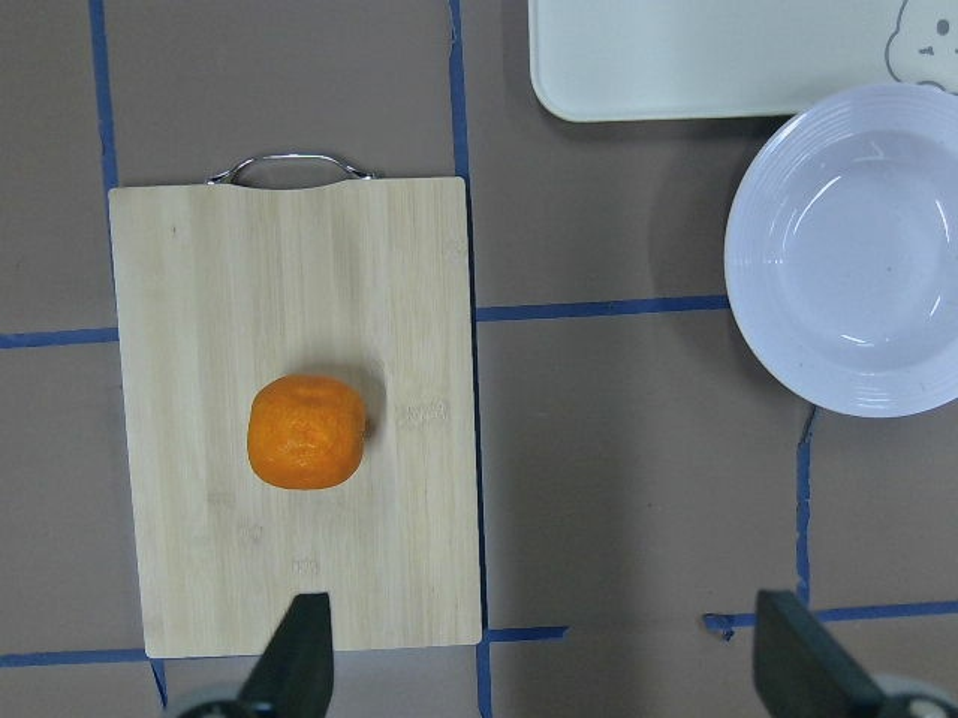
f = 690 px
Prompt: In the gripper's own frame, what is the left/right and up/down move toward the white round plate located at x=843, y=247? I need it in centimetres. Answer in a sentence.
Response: To line the gripper up with the white round plate located at x=843, y=247 in its own frame, it should move 24.2 centimetres right and 10.3 centimetres up.

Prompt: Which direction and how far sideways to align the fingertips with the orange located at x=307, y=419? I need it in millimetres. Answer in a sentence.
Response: Measured left/right from the fingertips, the orange located at x=307, y=419 sits 121 millimetres left.

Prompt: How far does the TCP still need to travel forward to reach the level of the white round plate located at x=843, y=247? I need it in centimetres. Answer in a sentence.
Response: For the fingertips to be even with the white round plate located at x=843, y=247, the arm must advance 33.9 centimetres.

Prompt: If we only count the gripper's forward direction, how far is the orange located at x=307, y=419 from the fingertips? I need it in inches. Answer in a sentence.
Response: Along the gripper's pointing direction, the orange located at x=307, y=419 lies ahead of the fingertips by 10.6 inches.

